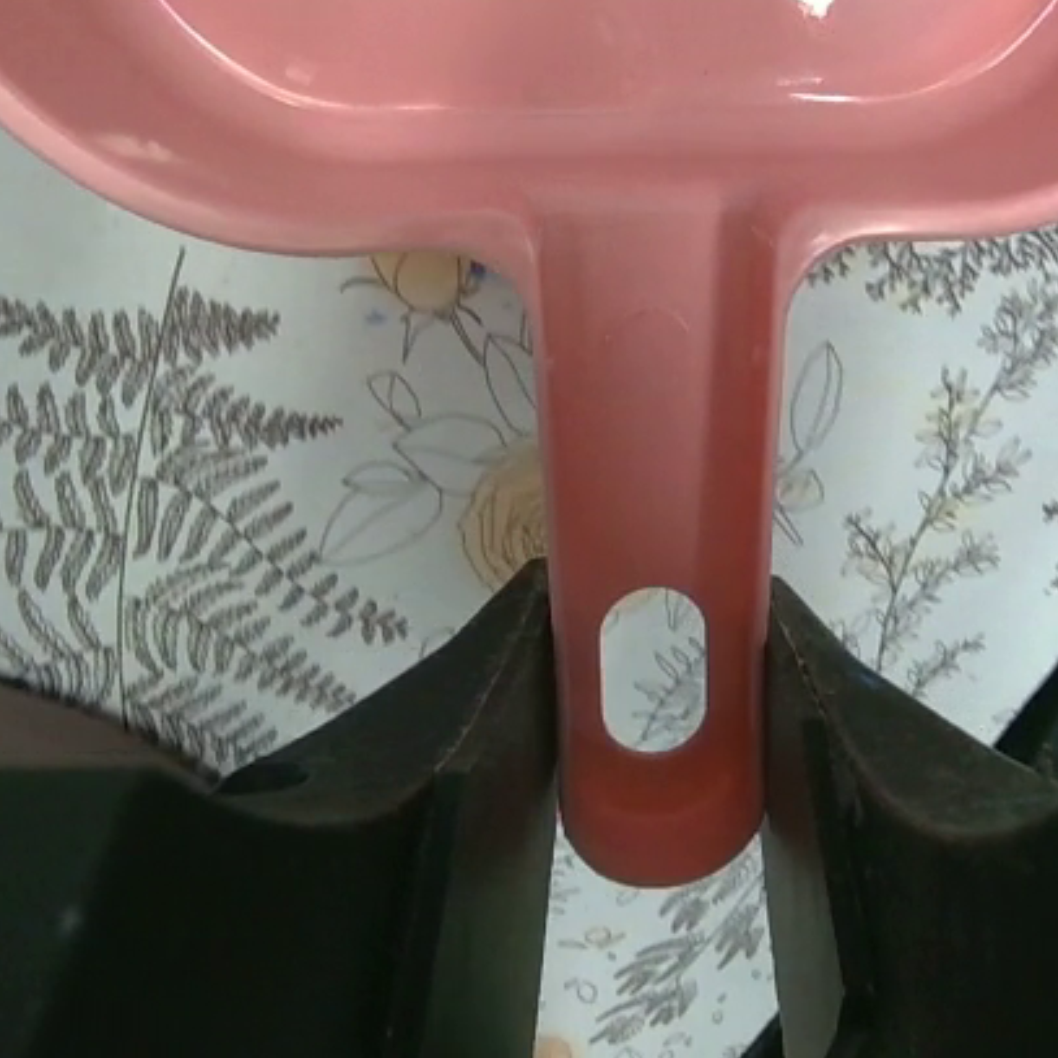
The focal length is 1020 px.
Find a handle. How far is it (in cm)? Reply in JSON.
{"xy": [656, 344], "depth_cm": 10.5}
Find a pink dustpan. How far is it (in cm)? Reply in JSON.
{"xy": [640, 71], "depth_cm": 11.5}
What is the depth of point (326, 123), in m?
0.113
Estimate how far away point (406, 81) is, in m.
0.113
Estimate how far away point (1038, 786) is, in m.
0.072
